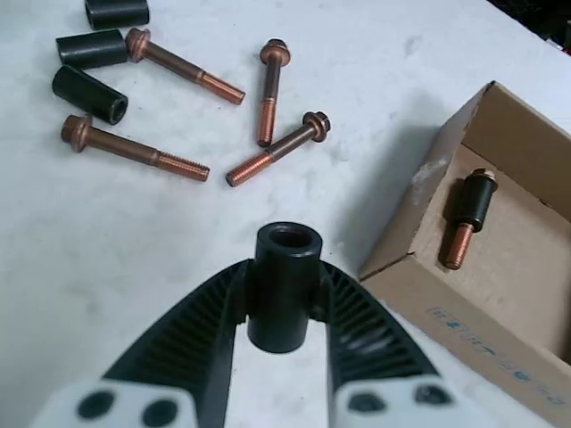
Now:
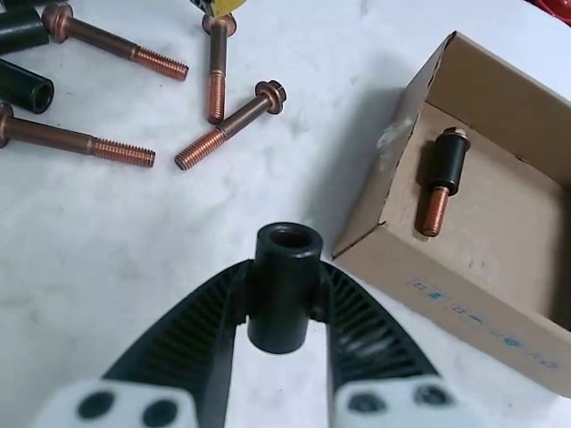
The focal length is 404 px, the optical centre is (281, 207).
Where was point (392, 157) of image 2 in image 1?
[425, 193]
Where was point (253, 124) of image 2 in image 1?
[298, 150]
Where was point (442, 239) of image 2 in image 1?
[463, 273]
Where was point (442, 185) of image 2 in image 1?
[467, 221]
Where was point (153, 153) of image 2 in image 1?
[207, 169]
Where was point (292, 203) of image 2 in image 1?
[326, 226]
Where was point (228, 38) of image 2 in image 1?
[282, 68]
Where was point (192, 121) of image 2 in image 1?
[243, 143]
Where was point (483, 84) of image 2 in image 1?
[515, 131]
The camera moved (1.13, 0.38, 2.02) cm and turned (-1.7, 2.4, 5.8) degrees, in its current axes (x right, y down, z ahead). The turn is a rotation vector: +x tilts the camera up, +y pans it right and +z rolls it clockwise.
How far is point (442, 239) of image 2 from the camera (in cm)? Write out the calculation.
Same point in image 1: (463, 273)
Lens distortion: small
With the camera's turn undone = (463, 273) rotated by (1.7, -2.4, -5.8) degrees = (447, 242)
Disparity in x = 447 - 442 = 5 px, too small to triangulate
Depth by eye ≈ 23.6 cm
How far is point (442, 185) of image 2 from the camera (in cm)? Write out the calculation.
Same point in image 1: (467, 221)
Lens distortion: small
With the camera's turn undone = (467, 221) rotated by (1.7, -2.4, -5.8) degrees = (447, 191)
Disparity in y = 191 - 185 = 6 px, too small to triangulate
Depth by eye ≈ 23.8 cm
